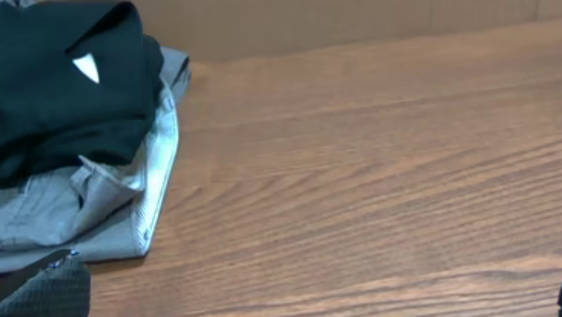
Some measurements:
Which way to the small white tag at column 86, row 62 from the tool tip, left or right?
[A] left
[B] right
[A] left

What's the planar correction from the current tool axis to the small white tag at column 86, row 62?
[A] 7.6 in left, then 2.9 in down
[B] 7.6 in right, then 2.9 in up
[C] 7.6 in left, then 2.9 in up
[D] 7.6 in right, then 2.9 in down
[A] 7.6 in left, then 2.9 in down

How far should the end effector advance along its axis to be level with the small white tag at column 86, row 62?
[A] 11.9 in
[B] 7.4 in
[A] 11.9 in

